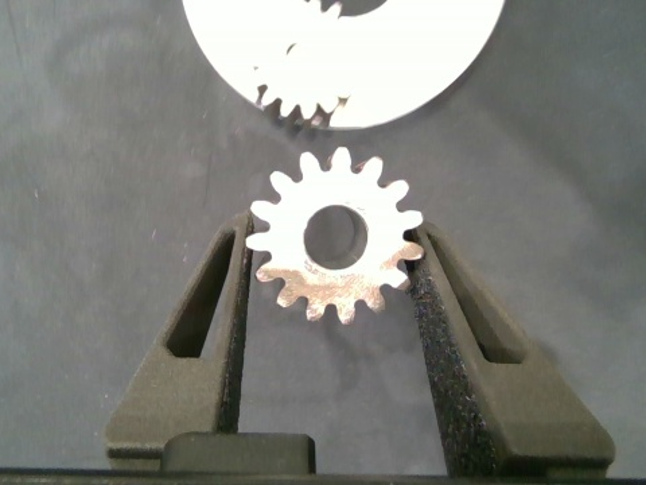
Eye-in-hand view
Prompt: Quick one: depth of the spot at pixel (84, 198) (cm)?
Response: 18.6

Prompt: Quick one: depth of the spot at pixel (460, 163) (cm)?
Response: 19.7

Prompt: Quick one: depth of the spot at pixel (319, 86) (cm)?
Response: 18.1

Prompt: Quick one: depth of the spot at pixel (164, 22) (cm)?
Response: 18.6

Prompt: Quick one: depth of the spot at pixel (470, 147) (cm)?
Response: 19.7

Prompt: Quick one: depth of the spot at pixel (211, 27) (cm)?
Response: 17.9

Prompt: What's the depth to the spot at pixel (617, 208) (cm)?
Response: 20.3

